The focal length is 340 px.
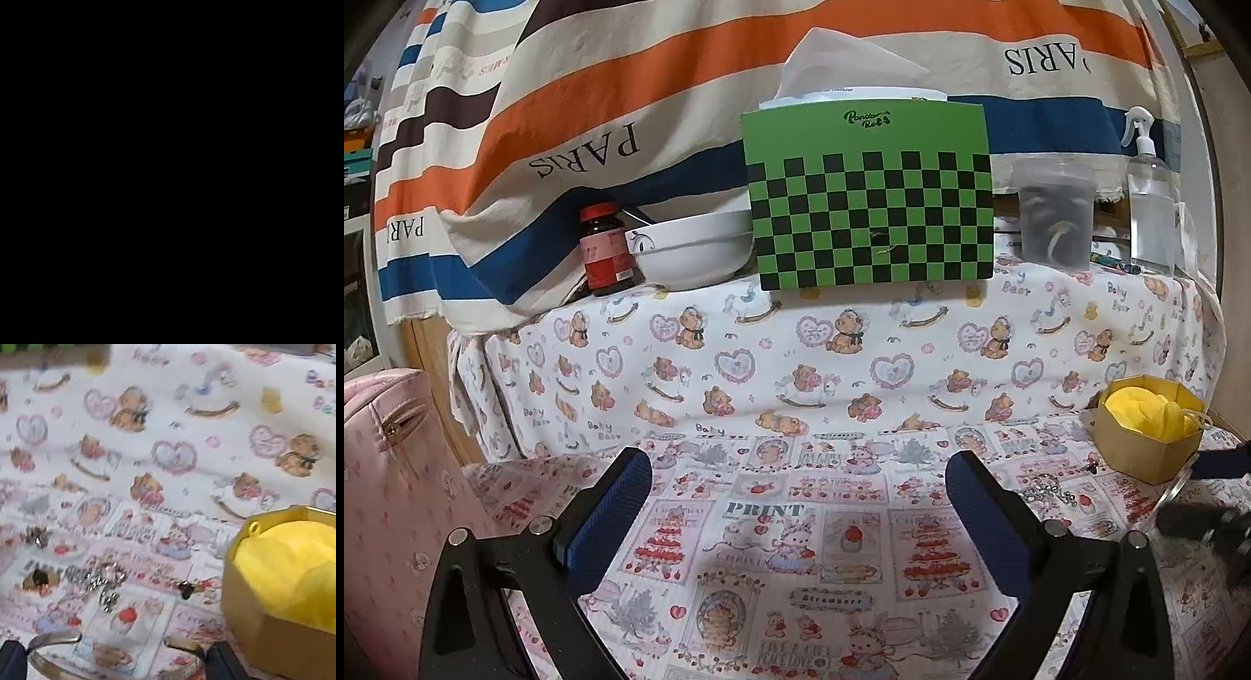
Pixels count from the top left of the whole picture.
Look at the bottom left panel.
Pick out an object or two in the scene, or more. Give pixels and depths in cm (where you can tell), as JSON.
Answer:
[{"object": "dark stud", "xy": [186, 589], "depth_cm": 20.9}, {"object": "yellow pouch", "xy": [308, 572]}, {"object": "gold octagonal box", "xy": [314, 645], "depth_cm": 14.1}, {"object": "silver chain", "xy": [98, 578]}]

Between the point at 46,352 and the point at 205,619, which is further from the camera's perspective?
the point at 46,352

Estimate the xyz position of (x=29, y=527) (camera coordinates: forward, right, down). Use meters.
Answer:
(0.260, -0.113, 0.011)

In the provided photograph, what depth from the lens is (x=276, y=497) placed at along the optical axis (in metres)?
0.260

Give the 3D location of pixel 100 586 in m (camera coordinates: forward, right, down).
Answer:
(0.211, -0.043, 0.048)

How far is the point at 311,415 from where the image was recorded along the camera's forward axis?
21.1 cm

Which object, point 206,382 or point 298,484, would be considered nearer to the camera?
point 206,382

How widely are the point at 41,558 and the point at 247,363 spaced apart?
20.0 centimetres

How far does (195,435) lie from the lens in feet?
0.825

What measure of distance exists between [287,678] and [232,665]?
9.0cm

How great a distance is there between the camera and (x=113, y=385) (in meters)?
0.246

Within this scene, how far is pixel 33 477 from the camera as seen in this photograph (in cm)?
31.7

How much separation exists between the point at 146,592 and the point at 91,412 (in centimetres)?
14.9

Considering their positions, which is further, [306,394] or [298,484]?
[298,484]

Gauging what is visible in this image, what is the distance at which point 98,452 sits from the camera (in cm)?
28.1

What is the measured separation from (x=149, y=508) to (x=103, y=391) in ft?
0.340

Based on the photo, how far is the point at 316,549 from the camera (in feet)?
0.718

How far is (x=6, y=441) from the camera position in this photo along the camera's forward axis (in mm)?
299
